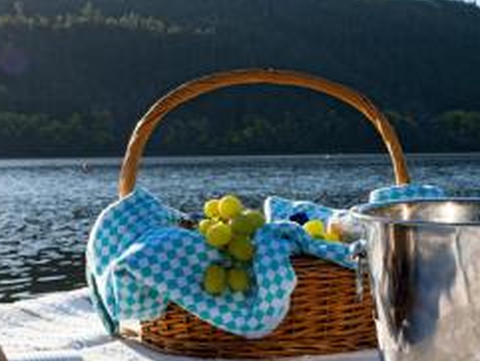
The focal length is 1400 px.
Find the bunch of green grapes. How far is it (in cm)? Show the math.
Location: (232, 242)
Opposite edges: (230, 194), (230, 288)
Span in pixels = 288 - 194 = 94 px
Real span ≈ 9.7 cm
Distance from the camera = focal length * real span / span in pixels = 1400 * 9.7 / 94 = 144.5 cm
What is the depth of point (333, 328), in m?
1.471
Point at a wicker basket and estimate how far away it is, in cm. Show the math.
Location: (315, 278)
Opposite edges: (247, 70), (287, 354)
Span in pixels = sqrt((287 - 247)^2 + (354 - 70)^2) = 287 px
Real span ≈ 30.0 cm
Distance from the camera = focal length * real span / span in pixels = 1400 * 30.0 / 287 = 146.3 cm
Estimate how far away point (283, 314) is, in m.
1.428
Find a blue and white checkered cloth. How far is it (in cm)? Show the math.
Location: (182, 262)
Opposite edges: (90, 274), (441, 194)
Span in pixels = sqrt((441 - 90)^2 + (274 - 194)^2) = 360 px
Real span ≈ 37.1 cm
Distance from the camera = focal length * real span / span in pixels = 1400 * 37.1 / 360 = 144.3 cm
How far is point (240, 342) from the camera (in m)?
1.452
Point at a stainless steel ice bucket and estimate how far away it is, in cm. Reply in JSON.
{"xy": [469, 318], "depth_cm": 112.2}
